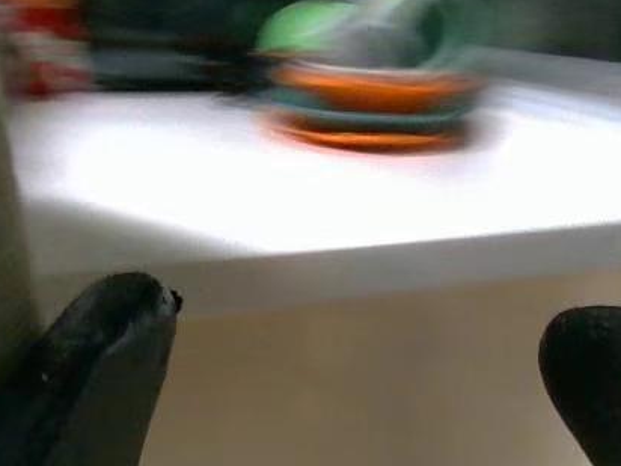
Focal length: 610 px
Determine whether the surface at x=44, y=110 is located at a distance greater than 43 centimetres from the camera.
yes
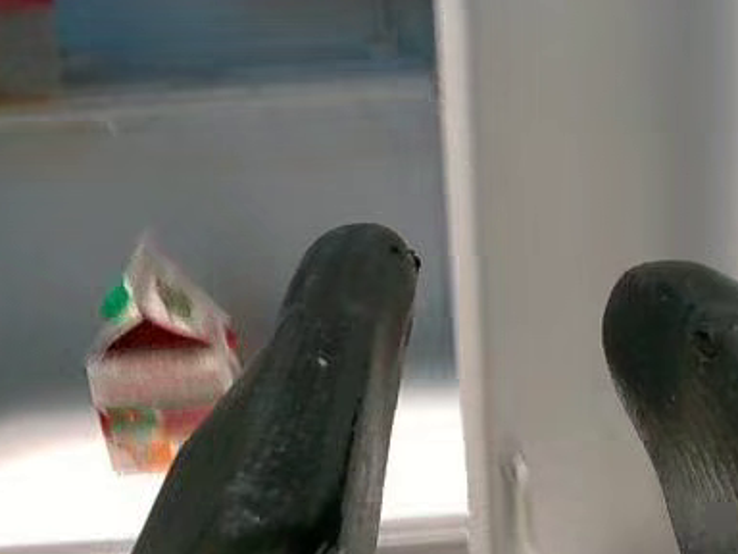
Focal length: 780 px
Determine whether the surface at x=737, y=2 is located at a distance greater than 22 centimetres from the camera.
no
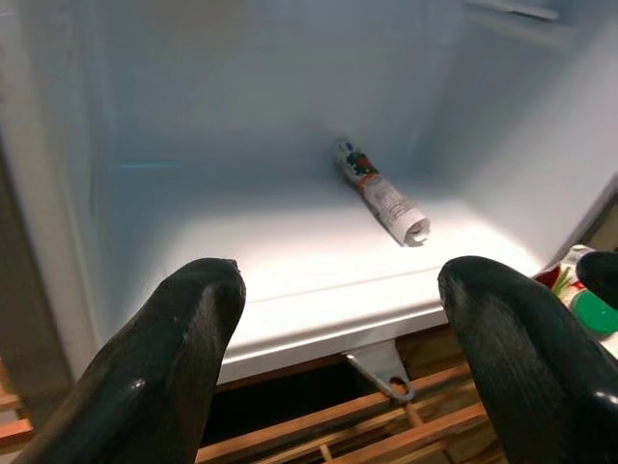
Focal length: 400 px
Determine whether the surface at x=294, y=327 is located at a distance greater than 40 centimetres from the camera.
no
